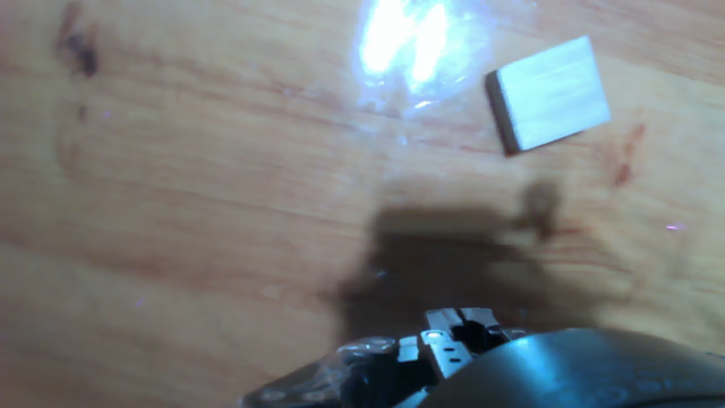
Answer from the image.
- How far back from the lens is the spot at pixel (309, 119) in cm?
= 41.7
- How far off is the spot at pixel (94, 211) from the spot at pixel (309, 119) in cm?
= 20.3
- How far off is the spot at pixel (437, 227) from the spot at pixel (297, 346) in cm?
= 16.1
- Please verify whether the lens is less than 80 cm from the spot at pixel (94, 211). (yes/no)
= yes
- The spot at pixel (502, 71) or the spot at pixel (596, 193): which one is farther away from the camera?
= spot at pixel (596, 193)
